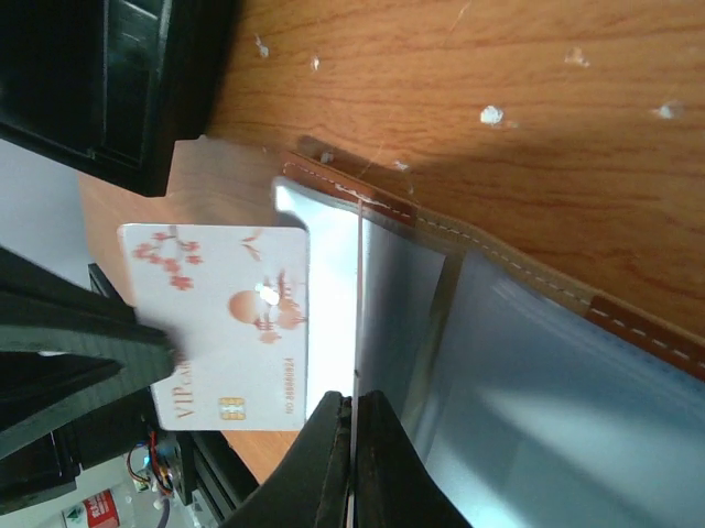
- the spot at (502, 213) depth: 0.089 m
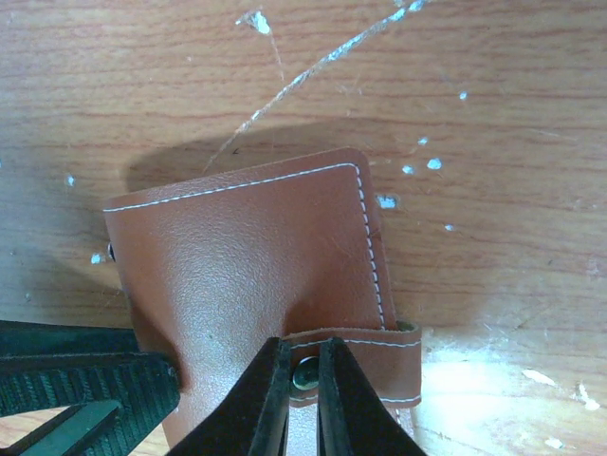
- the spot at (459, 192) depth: 0.094 m
